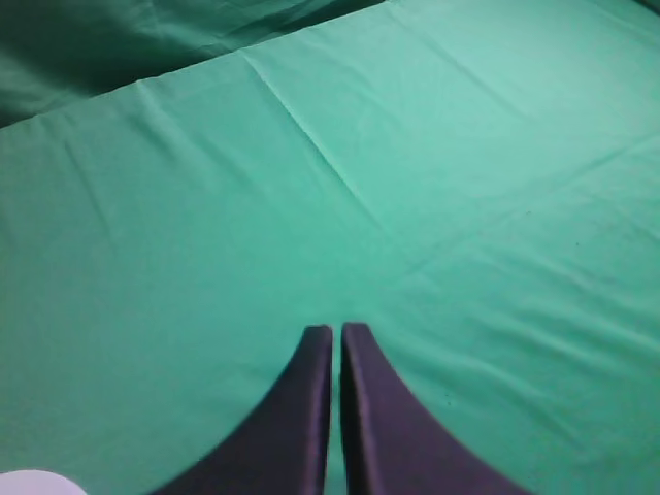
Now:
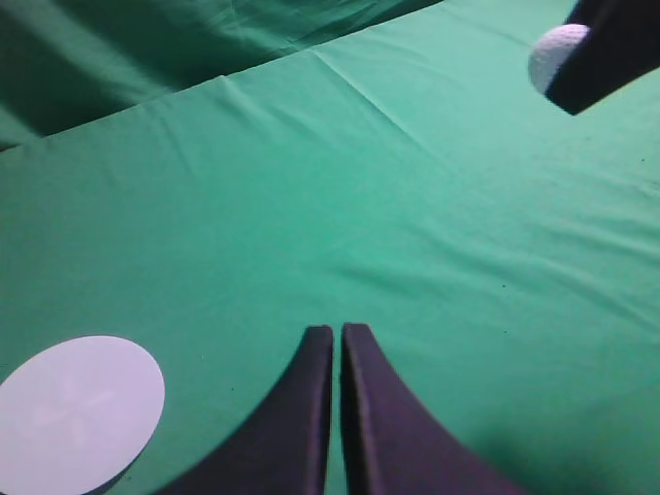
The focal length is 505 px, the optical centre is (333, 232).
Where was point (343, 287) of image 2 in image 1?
hidden
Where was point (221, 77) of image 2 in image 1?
[137, 84]
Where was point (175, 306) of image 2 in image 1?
[98, 424]
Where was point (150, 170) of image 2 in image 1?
[53, 222]
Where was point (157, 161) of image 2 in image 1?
[61, 208]
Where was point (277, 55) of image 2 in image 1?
[205, 54]
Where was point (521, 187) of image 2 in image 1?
[465, 270]
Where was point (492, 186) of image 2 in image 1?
[437, 267]
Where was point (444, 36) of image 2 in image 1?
[392, 53]
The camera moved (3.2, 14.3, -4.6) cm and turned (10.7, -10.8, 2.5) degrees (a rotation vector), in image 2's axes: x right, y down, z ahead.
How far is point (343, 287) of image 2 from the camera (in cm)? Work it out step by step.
Same point in image 1: hidden, so can't triangulate
Depth by eye: about 38.1 cm
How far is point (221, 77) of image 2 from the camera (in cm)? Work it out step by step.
Same point in image 1: (137, 84)
Lens distortion: small
Corrected for the turn = (137, 84) rotated by (-10.7, 10.8, -2.5) degrees = (241, 193)
Parallax in y = 193 - 77 = 116 px
Pixels from centre = 193 - 232 = -39 px
Depth = (focal length * move down - pixels from centre * move ahead) / parallax = (505 * 14.3 - (-39) * (-4.6)) / 116 = (7221.5 - 179.4) / 116 = 7042.1 / 116 = 60.7 cm
